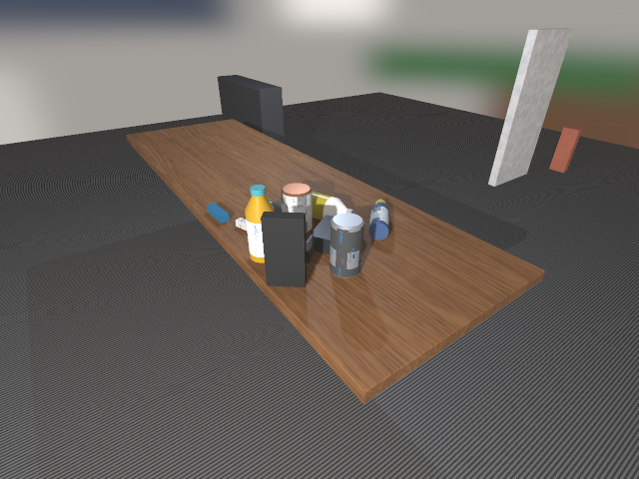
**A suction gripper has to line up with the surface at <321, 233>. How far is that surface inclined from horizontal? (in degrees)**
1

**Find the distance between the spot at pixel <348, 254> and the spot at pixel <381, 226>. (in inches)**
7

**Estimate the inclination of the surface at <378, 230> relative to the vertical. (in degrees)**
0

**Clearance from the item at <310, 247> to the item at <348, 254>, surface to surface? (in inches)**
2

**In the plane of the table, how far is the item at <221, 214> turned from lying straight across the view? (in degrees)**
51

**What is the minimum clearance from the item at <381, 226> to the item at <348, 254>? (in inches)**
4

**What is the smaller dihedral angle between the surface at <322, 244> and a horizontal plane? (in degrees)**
89

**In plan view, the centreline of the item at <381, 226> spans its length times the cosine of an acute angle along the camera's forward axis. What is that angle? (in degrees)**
10

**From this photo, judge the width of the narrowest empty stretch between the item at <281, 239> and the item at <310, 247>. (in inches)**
2

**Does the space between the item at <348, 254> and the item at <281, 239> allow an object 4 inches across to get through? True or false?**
false

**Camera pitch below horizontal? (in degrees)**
32

